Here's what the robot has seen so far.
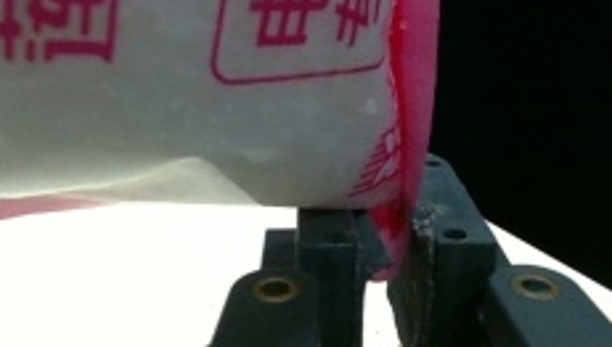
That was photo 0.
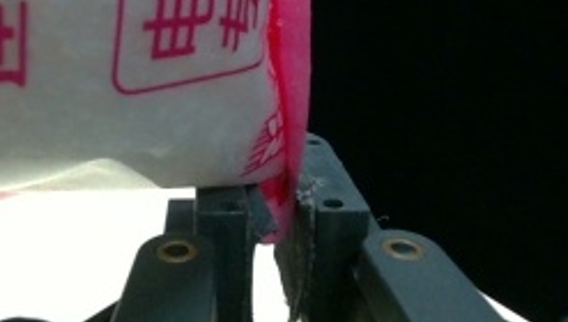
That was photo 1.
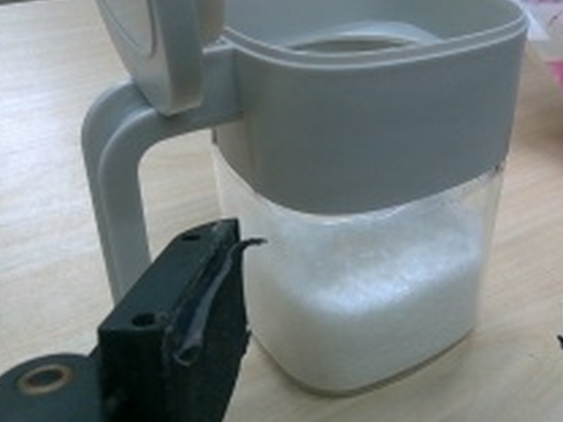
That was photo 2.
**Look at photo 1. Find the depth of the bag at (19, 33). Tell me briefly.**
Estimated at 0.055 m.

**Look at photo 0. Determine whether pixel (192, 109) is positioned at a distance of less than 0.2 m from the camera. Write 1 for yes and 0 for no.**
1

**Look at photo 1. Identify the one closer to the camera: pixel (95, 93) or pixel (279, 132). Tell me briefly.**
Pixel (95, 93).

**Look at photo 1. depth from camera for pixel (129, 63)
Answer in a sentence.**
It's roughly 0.064 m from the lens.

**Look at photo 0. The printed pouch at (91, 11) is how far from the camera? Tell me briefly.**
Estimated at 0.059 m.

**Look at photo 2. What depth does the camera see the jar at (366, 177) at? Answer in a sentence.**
It's roughly 0.130 m from the lens.

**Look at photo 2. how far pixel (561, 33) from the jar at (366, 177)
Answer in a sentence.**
I get 0.195 m.

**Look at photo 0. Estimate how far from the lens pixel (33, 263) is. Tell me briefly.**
Close to 0.262 m.

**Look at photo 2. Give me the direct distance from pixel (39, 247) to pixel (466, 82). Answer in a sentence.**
It comes to 0.188 m.

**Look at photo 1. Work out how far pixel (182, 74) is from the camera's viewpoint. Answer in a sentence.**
I'd say 0.070 m.

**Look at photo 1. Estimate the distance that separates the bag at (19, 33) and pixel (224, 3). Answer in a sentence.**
The distance is about 0.027 m.

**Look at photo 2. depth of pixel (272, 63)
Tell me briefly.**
0.119 m or so.

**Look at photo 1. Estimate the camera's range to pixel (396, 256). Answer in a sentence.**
The depth is 0.075 m.

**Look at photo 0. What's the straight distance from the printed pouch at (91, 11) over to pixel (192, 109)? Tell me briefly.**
About 0.016 m, straight-line.

